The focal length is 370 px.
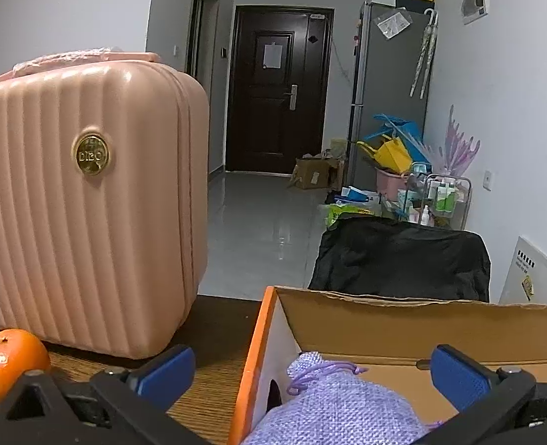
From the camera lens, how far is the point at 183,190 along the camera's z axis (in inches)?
11.03

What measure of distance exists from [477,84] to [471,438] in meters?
2.054

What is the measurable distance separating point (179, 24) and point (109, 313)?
3.085 m

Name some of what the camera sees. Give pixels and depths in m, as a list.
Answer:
- box [435,327]: 0.286 m

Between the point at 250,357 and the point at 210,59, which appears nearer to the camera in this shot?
the point at 250,357

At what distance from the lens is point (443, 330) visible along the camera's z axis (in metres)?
0.287

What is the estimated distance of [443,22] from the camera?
219.9 centimetres

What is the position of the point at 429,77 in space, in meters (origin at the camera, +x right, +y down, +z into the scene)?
(1.150, -1.134, 2.511)

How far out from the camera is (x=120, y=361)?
0.958 feet

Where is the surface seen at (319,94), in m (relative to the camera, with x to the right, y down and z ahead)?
(0.537, -1.574, 4.349)

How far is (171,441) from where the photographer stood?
2.45 inches

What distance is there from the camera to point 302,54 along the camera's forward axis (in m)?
4.206

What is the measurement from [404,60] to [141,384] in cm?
290.5

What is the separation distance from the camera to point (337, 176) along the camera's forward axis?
3860 millimetres

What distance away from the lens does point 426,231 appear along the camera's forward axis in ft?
3.349

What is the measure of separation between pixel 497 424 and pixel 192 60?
3.745 metres

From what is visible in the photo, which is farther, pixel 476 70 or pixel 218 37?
pixel 218 37
